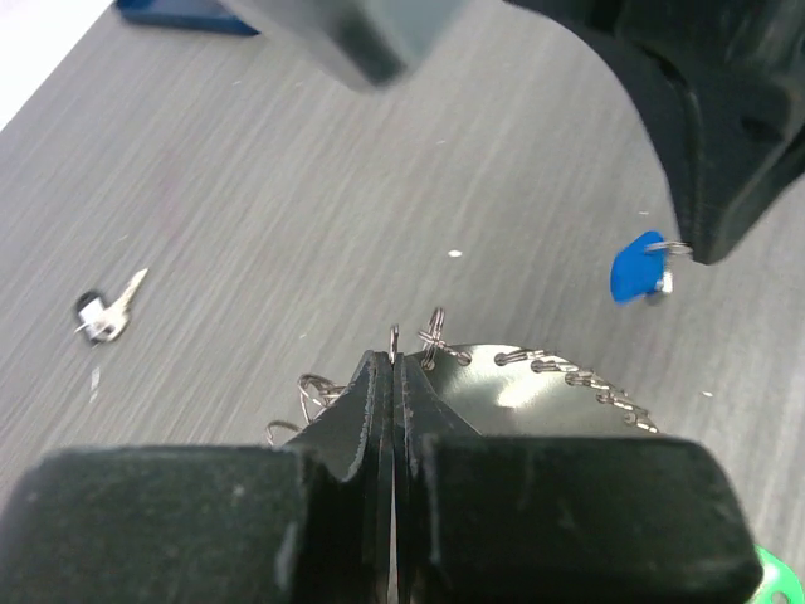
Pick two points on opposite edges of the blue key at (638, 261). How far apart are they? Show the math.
Real size ~ 2.2 cm
Edge pixels: (638, 237), (638, 296)
Apparent size = 296 - 237 = 59 px
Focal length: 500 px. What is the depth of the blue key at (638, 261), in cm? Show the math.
Depth = focal length * real size / apparent size = 500 * 2.2 / 59 = 18.6 cm
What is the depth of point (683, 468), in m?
0.034
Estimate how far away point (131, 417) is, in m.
0.289
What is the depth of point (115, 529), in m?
0.031
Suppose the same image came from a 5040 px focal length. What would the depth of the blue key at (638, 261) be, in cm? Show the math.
Depth = focal length * real size / apparent size = 5040 * 2.2 / 59 = 187.9 cm
